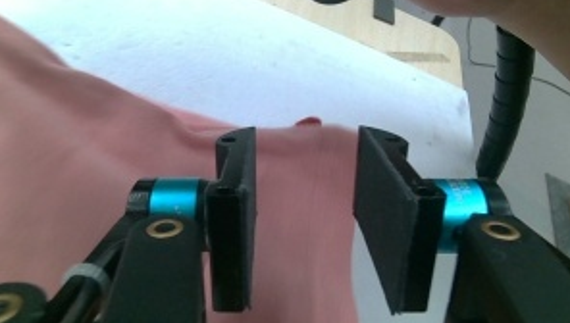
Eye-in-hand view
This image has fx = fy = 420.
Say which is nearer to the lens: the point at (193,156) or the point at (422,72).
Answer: The point at (193,156) is nearer.
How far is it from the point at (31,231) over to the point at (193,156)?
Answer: Roughly 2.9 inches in a straight line.
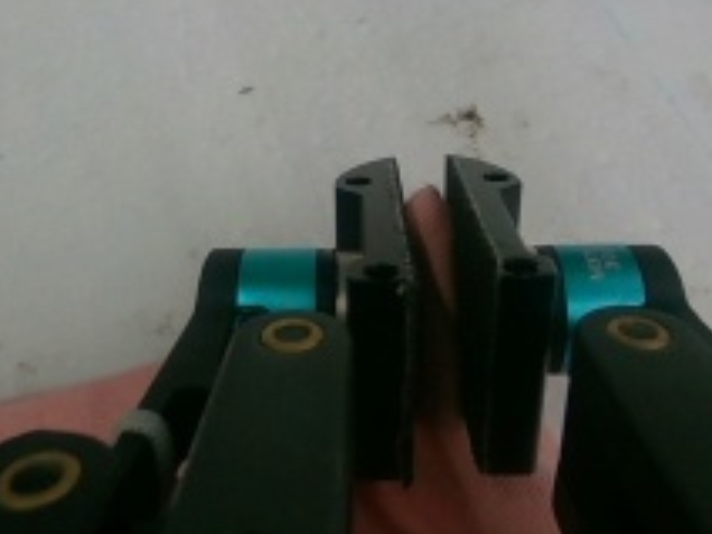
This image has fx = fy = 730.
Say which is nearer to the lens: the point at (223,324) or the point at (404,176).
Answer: The point at (223,324) is nearer.
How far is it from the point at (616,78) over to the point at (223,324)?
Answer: Roughly 3.9 inches in a straight line.
